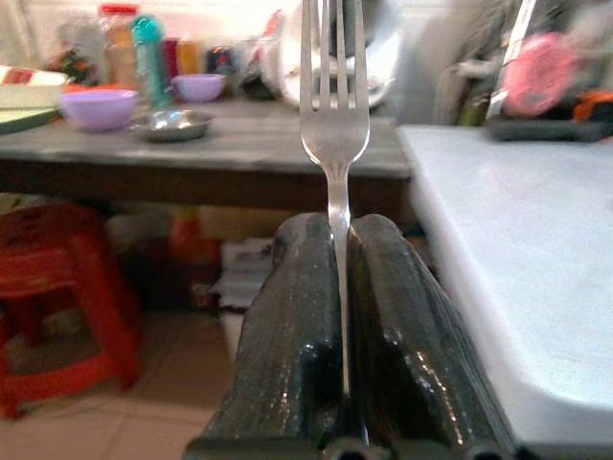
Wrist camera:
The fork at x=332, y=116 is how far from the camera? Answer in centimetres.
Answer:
12.0 centimeters
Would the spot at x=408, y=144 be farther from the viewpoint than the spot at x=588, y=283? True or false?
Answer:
True
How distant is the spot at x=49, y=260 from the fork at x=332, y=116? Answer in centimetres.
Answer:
97.1 centimeters
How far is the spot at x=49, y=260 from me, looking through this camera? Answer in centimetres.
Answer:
87.8 centimeters
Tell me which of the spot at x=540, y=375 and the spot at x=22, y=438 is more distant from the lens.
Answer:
The spot at x=22, y=438
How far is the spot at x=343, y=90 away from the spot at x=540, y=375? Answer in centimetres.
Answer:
19.5 centimeters
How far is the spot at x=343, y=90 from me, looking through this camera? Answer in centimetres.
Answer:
12.2 centimeters
